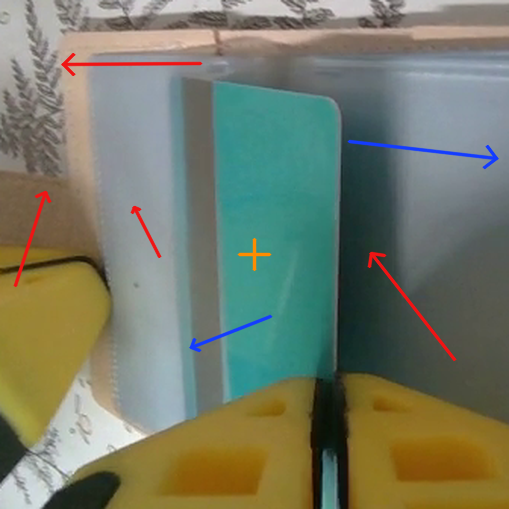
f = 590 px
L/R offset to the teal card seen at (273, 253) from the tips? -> 0.4 inches to the left
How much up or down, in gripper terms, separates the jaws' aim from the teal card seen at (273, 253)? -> 0.6 inches up
